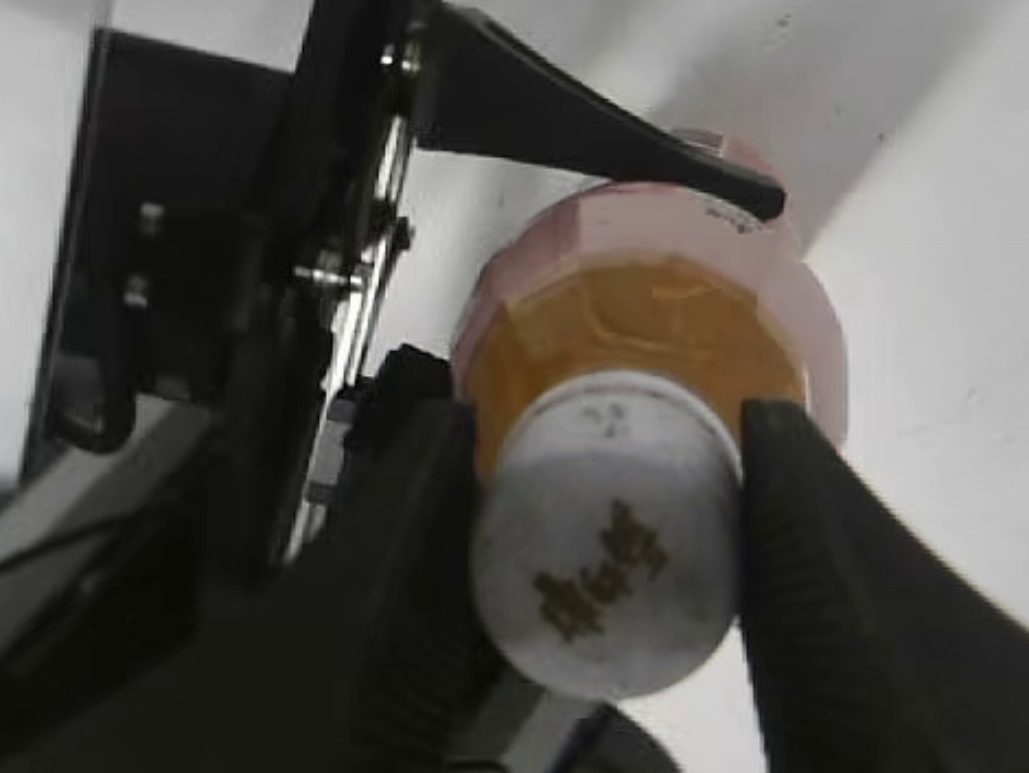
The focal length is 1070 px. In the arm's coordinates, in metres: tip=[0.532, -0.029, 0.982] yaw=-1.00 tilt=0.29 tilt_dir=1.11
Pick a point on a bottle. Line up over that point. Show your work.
Bottle: pixel (649, 307)
Where the gripper would land: (612, 482)
Error right in the picture: about 0.003 m
Error up in the picture: about 0.015 m
Picture right, in the arm's axes = (cos(yaw), sin(yaw)) = (cos(-1.00), sin(-1.00)) = (0.540, -0.841)
Picture up, in the arm's axes = (-sin(yaw), cos(yaw)) = (0.841, 0.540)
Move = error right * picture right + error up * picture up = 0.003 * (0.540, -0.841) + 0.015 * (0.841, 0.540) = (0.014, 0.006) m
Target = tip + move = (0.532, -0.029) + (0.014, 0.006) = (0.546, -0.023) m
Length of the move = sqrt(0.014^2 + 0.006^2) = 0.015 m
Lined up before moving (within 0.02 m)? 0.015 < 0.02, so yes
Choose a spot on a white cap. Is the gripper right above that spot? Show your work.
White cap: pixel (605, 548)
Where the gripper would land: (612, 482)
Error right in the picture: about 0.001 m
Error up in the picture: about 0.000 m
Picture right, in the arm's axes = (cos(yaw), sin(yaw)) = (cos(-1.00), sin(-1.00)) = (0.540, -0.841)
Picture up, in the arm's axes = (-sin(yaw), cos(yaw)) = (0.841, 0.540)
Move = error right * picture right + error up * picture up = 0.001 * (0.540, -0.841) + 0.000 * (0.841, 0.540) = (0.001, -0.001) m
Target = tip + move = (0.532, -0.029) + (0.001, -0.001) = (0.533, -0.030) m
Length of the move = sqrt(0.001^2 + (-0.001)^2) = 0.001 m
Lined up (within 0.02 m)? 0.001 < 0.02, so yes
